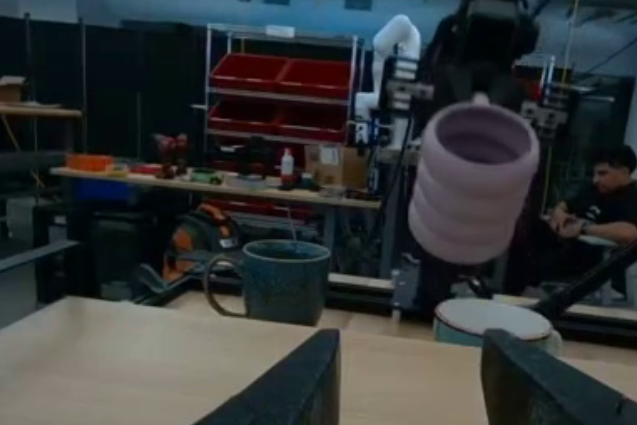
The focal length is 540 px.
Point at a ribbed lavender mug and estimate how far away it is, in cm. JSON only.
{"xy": [477, 168], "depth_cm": 37.9}
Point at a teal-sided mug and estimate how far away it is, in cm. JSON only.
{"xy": [280, 266], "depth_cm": 61.5}
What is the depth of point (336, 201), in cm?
330.4
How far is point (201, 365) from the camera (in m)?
0.302
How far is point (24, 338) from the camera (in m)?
0.304
